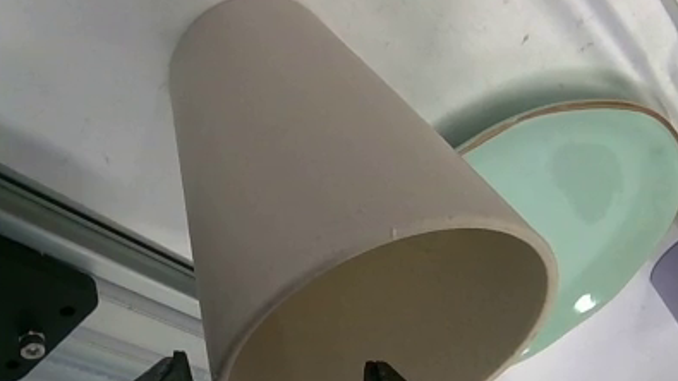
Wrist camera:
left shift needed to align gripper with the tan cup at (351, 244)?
nope
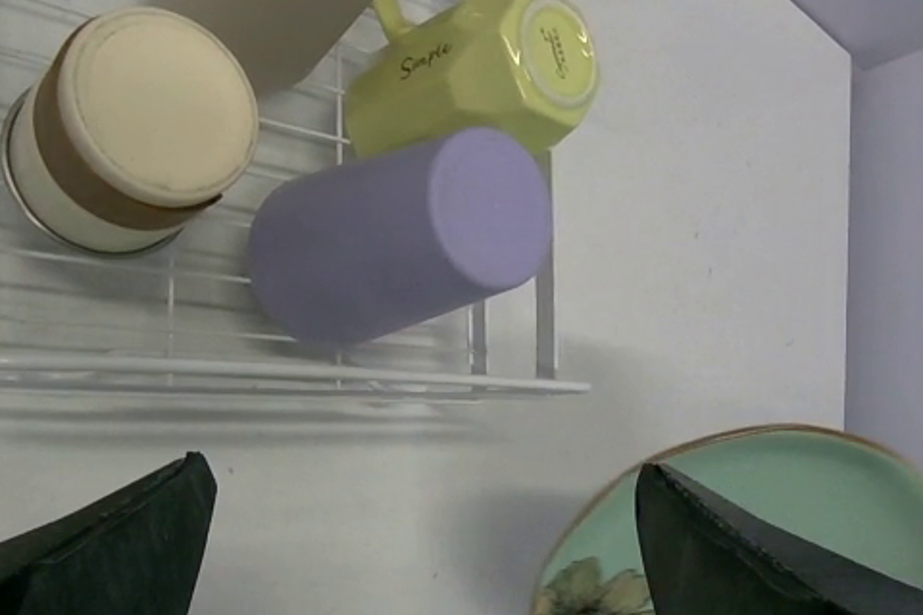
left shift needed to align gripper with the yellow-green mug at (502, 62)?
nope
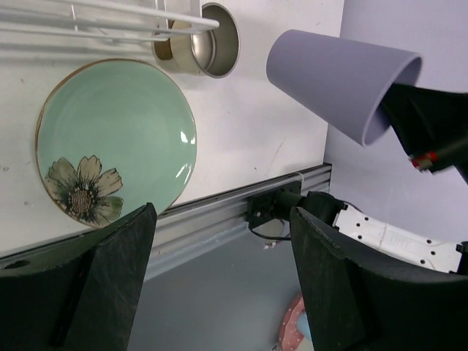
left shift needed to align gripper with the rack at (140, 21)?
yep
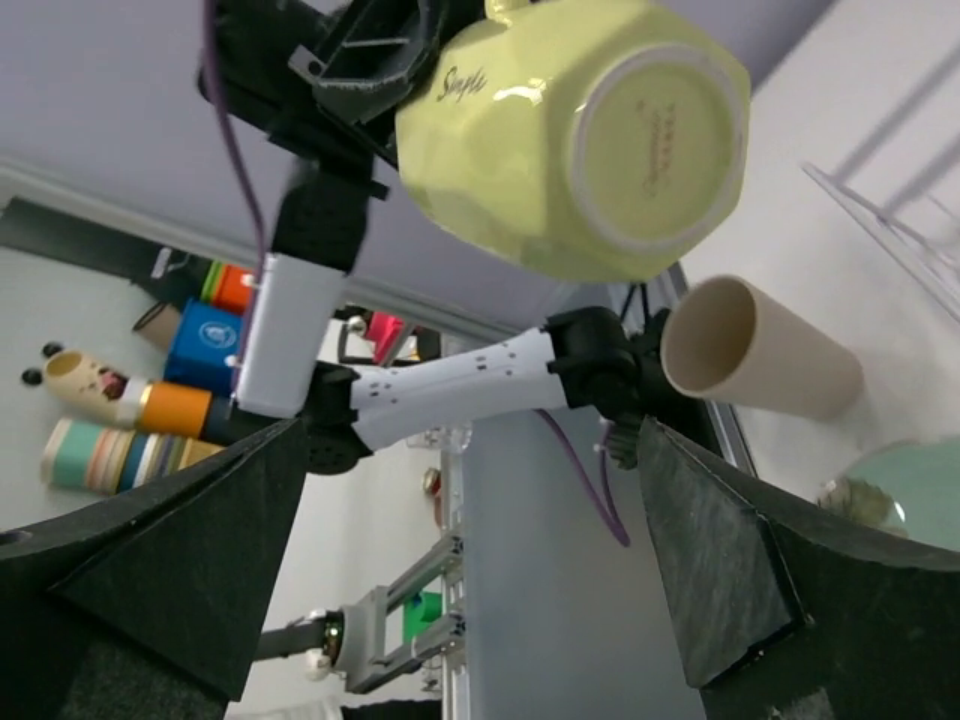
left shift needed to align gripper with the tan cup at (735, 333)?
nope
